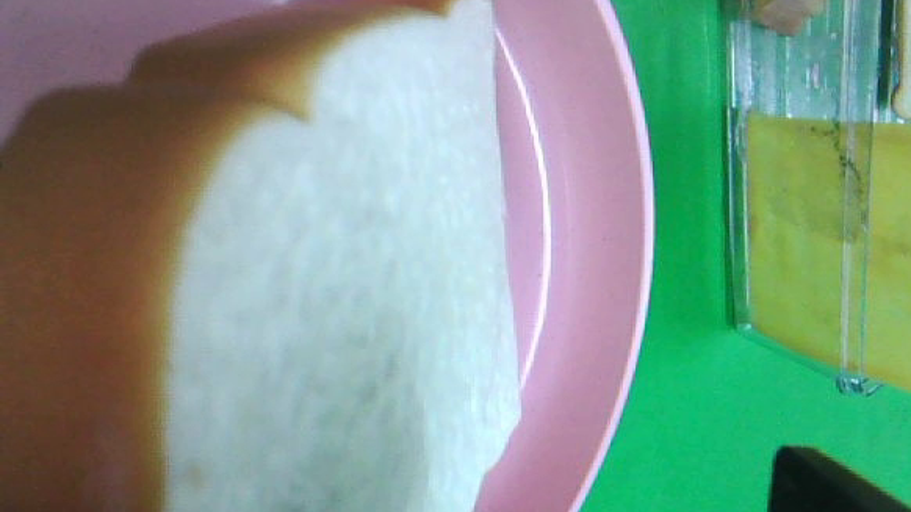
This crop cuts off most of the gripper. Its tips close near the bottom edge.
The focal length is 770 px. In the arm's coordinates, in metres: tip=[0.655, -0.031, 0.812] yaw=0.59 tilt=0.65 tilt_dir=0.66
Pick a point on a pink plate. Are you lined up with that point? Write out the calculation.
Pink plate: at (74, 19)
Where the gripper would land if it went straight down: (294, 353)
Offset right in the picture ≈ -0.036 m
Offset up in the picture ≈ 0.071 m
Picture right, in the arm's axes = (cos(yaw), sin(yaw)) = (cos(0.59), sin(0.59)) = (0.831, 0.556)
Picture up, in the arm's axes = (-sin(yaw), cos(yaw)) = (-0.556, 0.831)
Move = offset right × picture right + offset up × picture up = -0.036 × (0.831, 0.556) + 0.071 × (-0.556, 0.831) = (-0.069, 0.039) m
Goal = tip + move = (0.655, -0.031) + (-0.069, 0.039) = (0.586, 0.008) m
Length of the move = √((-0.069)² + 0.039²) = 0.079 m
Lined up (within 0.02 m)? 0.079 ≥ 0.02, so no
